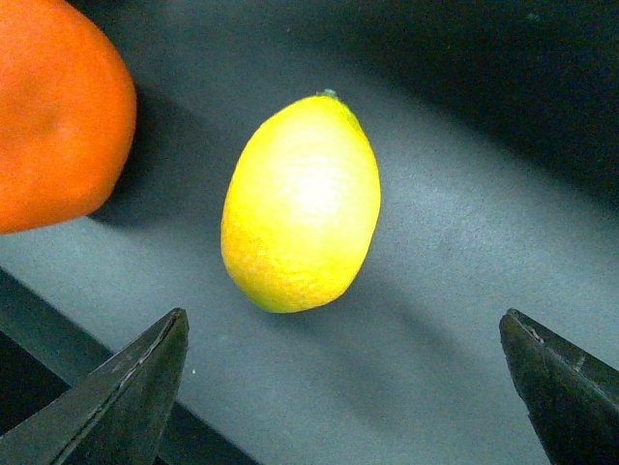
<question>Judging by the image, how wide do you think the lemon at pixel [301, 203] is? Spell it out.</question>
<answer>Fifty-four millimetres.</answer>
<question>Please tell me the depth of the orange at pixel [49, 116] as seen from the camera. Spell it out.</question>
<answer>One hundred twenty-six millimetres.</answer>
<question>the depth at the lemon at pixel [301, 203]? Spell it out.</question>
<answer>One hundred twenty-four millimetres.</answer>
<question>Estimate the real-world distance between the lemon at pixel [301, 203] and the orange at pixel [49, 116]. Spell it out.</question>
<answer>Eighty-eight millimetres.</answer>
